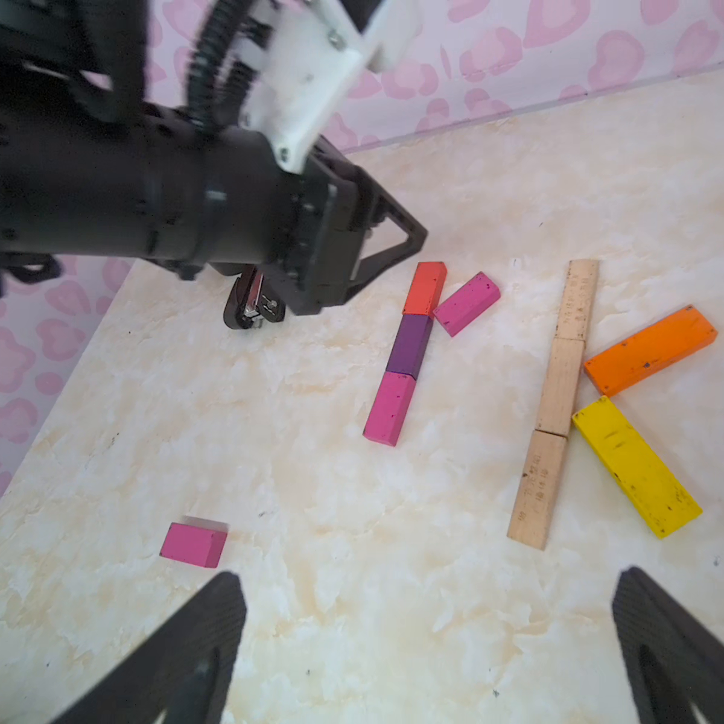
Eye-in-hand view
1. Which is closest to the gripper fingers — the orange block at [651, 350] or the yellow block at [635, 467]?
(a) the orange block
(b) the yellow block
b
